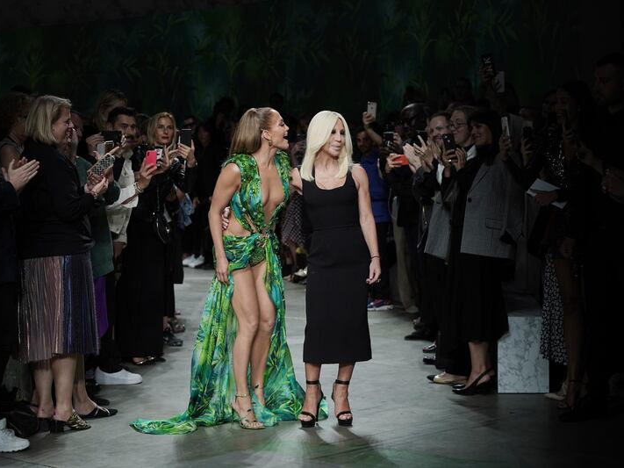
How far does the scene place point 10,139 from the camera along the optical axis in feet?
17.6

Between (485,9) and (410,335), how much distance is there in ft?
15.1

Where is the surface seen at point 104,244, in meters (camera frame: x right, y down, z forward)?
(-1.22, 0.06, 6.06)

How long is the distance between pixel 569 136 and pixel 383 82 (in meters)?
6.94

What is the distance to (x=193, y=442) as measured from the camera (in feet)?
17.0

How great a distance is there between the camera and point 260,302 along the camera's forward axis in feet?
18.3

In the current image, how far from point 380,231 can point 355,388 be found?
3.27 meters

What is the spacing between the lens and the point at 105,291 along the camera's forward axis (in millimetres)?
6497

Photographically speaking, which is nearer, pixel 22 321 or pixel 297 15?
pixel 22 321

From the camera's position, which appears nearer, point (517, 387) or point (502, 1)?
point (517, 387)

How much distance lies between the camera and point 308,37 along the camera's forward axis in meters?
13.1

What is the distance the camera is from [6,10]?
48.8 ft

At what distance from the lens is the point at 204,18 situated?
46.0 ft

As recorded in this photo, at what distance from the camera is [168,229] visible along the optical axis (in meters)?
7.22

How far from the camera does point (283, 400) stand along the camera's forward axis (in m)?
5.69

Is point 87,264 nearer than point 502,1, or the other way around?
point 87,264

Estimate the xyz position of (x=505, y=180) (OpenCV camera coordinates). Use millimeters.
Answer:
(1148, -318, 6170)

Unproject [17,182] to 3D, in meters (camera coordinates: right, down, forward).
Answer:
(-1.40, -0.25, 4.89)

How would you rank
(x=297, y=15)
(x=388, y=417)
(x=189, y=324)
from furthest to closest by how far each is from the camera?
(x=297, y=15) → (x=189, y=324) → (x=388, y=417)

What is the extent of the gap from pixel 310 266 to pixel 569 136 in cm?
158

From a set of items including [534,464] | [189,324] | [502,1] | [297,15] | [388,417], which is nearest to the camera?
[534,464]

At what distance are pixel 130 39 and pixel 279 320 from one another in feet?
31.7

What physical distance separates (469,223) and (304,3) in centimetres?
754
